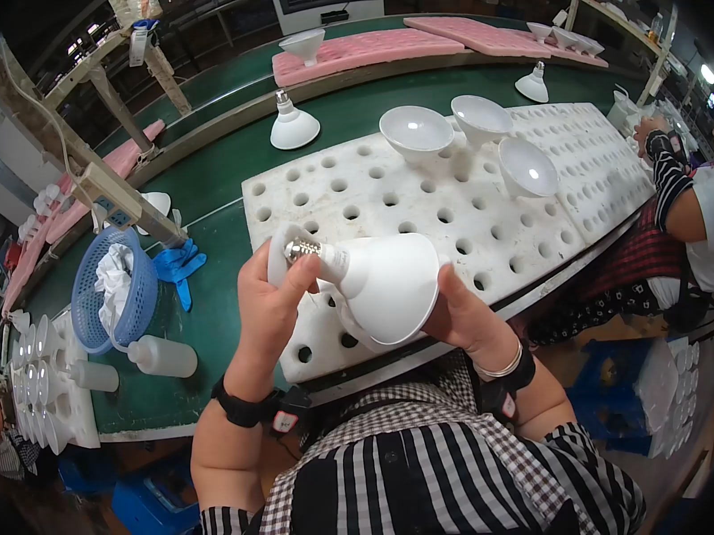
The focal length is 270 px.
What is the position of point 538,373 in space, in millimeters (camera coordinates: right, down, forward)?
(221, 127, 261)

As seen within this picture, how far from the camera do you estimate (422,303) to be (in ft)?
0.75

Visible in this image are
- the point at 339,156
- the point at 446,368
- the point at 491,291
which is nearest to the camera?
the point at 491,291

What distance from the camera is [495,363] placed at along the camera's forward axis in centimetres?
25.9

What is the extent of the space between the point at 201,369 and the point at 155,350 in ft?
0.36

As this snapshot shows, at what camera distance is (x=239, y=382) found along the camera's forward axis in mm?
237

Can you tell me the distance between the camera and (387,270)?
23.3 centimetres

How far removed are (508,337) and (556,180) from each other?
0.29 m

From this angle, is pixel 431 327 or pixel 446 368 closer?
pixel 431 327

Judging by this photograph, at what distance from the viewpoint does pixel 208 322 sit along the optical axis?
0.42 meters

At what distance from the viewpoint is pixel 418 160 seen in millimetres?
446

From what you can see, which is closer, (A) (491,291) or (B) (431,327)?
(B) (431,327)

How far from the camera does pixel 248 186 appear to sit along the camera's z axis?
46.8cm

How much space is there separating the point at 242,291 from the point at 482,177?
0.43 meters

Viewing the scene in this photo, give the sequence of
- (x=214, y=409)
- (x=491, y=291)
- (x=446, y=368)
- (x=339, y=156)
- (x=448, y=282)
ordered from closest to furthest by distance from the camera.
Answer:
1. (x=448, y=282)
2. (x=214, y=409)
3. (x=491, y=291)
4. (x=339, y=156)
5. (x=446, y=368)

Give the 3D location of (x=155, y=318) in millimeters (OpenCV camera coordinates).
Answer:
(-405, 104, 436)

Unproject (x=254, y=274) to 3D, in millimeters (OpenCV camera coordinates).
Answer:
(-89, 7, 226)

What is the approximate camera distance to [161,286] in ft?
1.50

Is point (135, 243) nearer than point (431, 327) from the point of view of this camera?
No

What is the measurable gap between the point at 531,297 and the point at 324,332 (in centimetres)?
34.4

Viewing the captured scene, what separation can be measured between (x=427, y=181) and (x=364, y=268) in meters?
0.28

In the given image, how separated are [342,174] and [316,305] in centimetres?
23.3

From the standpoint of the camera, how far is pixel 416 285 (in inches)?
8.95
